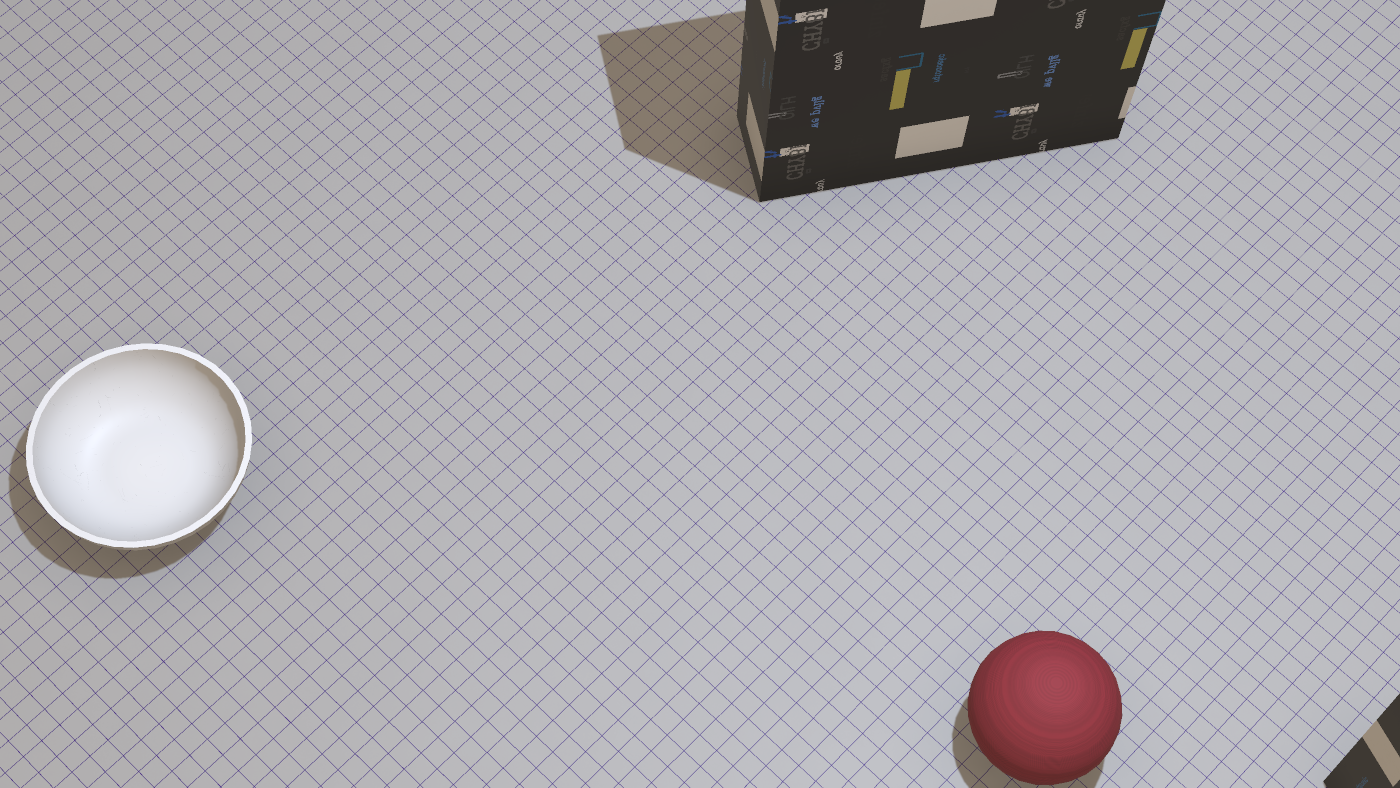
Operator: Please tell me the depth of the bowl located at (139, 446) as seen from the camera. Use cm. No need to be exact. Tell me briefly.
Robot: Somewhere near 120 cm.
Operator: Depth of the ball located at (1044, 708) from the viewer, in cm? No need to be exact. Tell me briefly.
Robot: Roughly 109 cm.
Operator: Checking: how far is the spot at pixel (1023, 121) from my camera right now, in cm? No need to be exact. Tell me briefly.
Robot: 125 cm.
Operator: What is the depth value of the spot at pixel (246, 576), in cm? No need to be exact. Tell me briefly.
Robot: Somewhere near 117 cm.
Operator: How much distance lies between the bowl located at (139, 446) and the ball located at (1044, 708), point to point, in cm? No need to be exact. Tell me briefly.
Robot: Roughly 44 cm in a straight line.
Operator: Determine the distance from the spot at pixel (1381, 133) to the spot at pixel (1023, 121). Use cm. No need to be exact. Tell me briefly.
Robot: Straight line: 19 cm.
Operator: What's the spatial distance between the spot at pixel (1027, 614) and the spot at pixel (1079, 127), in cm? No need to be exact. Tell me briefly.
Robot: Around 26 cm.
